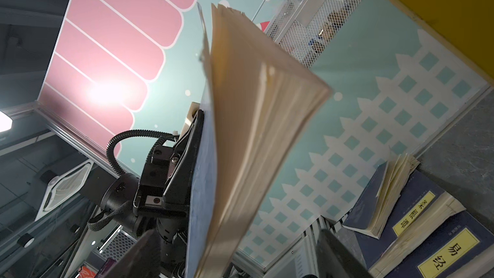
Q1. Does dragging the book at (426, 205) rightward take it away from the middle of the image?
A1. yes

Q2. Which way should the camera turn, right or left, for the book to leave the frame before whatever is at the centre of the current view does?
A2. left

